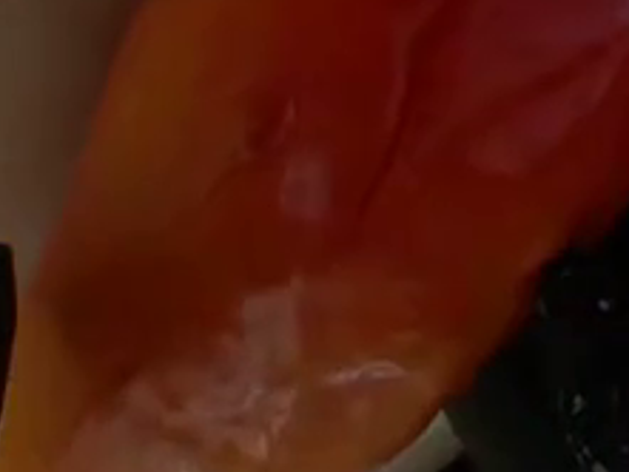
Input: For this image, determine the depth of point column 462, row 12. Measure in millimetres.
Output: about 92 mm
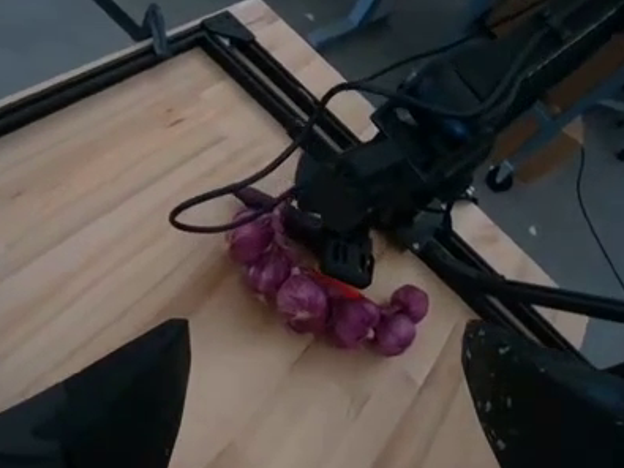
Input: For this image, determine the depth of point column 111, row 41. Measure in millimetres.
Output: about 1787 mm
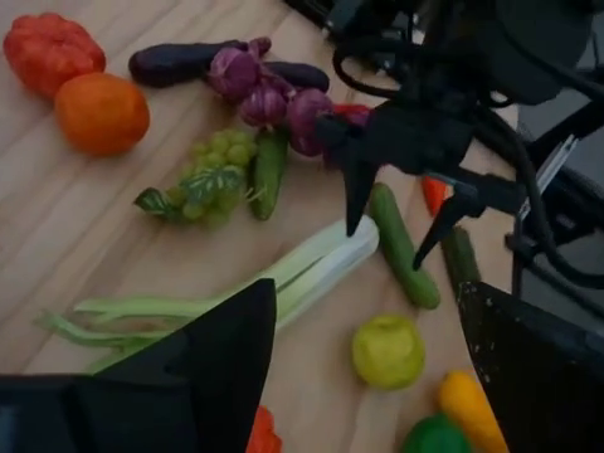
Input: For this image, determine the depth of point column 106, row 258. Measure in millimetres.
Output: about 370 mm
